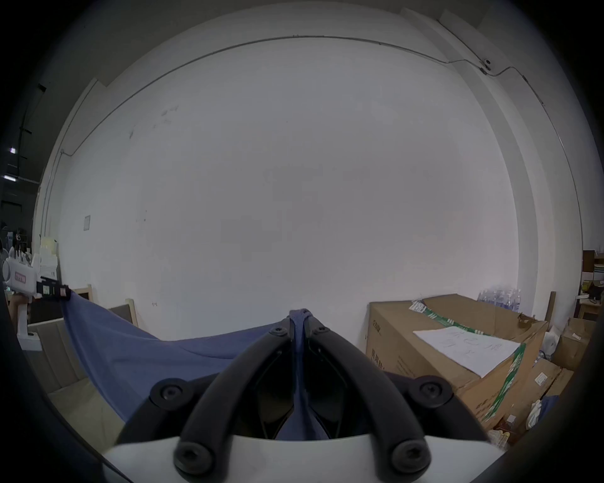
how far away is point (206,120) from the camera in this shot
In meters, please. roughly 0.852 m
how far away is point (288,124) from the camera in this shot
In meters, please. roughly 0.825 m
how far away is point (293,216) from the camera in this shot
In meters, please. roughly 0.801 m
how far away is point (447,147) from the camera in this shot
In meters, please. roughly 0.773 m
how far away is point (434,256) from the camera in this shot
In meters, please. roughly 0.762 m
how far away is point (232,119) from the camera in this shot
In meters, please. roughly 0.844 m
